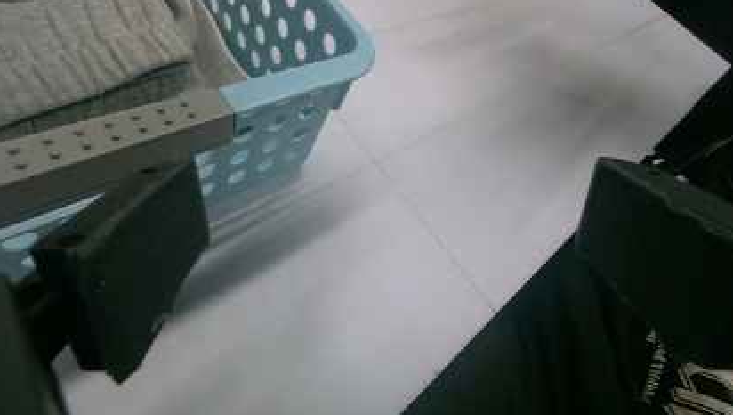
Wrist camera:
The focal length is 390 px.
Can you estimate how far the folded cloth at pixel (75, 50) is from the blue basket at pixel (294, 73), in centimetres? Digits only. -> 9.6
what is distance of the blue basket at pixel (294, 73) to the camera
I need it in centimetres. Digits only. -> 12.6
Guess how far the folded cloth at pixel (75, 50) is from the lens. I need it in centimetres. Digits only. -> 15.1
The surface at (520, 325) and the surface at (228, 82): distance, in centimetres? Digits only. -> 24.9
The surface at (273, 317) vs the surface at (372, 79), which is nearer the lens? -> surface at (273, 317)
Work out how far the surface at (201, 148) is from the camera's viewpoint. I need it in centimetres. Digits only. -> 11.3
